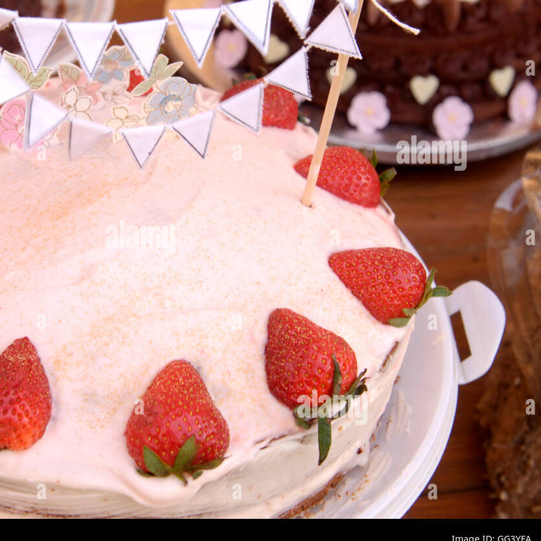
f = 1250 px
The whole strawberry seen at 386,281 less wide than 4 centimetres? (Y/N)

Y

Quick question, how long is the whole strawberry seen at 386,281 (centimeters)?

4.6

The plate handle seen at 478,327 or the red strawberry seen at 176,425: which one is farther away from the camera?

plate handle

Report the point-to-point distance between the whole strawberry seen at 386,281 and the plate handle seen at 478,327. [centimeters]

7.0

width check, the red strawberry seen at 176,425 vs 2 centimetres: is it wider
(Y/N)

Y

